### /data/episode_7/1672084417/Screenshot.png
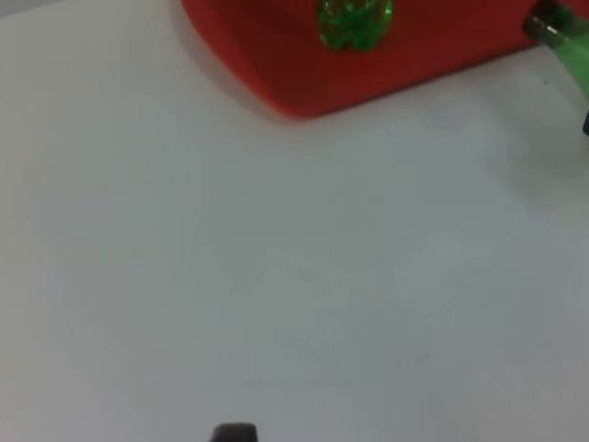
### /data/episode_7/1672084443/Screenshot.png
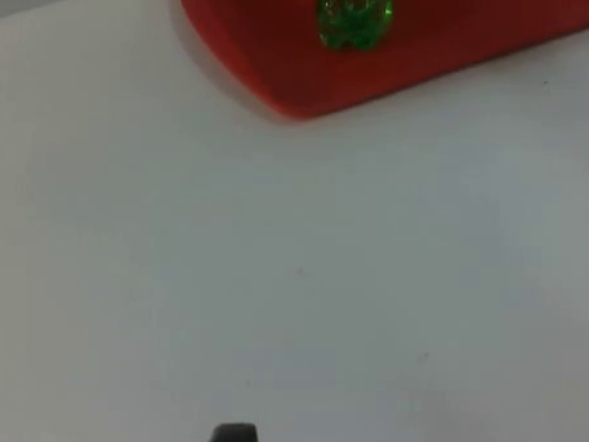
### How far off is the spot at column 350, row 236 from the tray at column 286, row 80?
6.5 inches

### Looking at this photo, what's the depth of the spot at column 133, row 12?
Roughly 28.2 inches.

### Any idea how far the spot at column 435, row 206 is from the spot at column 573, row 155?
Close to 4.4 inches.

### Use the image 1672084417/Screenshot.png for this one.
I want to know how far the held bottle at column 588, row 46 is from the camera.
Approximately 20.8 inches.

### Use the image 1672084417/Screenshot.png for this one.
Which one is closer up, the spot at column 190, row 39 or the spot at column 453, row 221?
It looks like the spot at column 453, row 221 is nearer.

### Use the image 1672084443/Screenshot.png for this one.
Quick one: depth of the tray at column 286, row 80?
It's roughly 24.8 inches from the lens.

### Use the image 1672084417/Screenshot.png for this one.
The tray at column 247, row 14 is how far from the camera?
Approximately 27.2 inches.

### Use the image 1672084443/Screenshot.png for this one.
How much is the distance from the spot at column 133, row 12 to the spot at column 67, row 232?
Just about 10.3 inches.

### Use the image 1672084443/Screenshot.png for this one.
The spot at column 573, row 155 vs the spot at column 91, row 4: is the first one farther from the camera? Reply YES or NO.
NO

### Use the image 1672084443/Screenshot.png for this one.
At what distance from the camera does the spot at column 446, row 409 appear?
I'd estimate 17.3 inches.

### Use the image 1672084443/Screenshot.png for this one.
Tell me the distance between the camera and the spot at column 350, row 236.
Approximately 20.8 inches.

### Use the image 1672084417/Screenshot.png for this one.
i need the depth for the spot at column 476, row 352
Estimated at 18.2 inches.

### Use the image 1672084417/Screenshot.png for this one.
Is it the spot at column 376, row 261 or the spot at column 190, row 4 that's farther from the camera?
Probably the spot at column 190, row 4.

